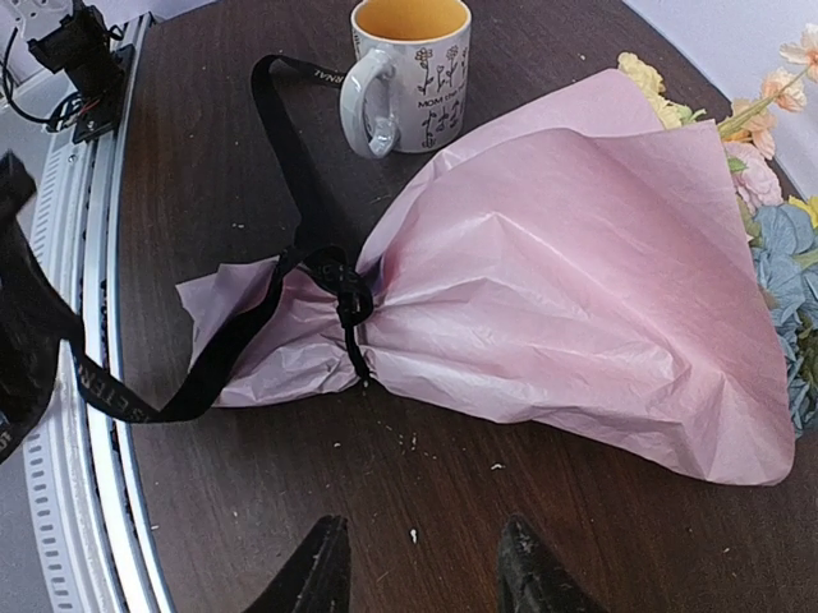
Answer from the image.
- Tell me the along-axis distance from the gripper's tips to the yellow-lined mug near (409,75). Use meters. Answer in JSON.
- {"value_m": 0.252}
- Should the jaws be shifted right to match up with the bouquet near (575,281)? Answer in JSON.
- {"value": true}
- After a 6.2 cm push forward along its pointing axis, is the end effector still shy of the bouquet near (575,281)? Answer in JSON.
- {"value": true}
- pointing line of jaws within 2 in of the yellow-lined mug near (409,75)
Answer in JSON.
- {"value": false}
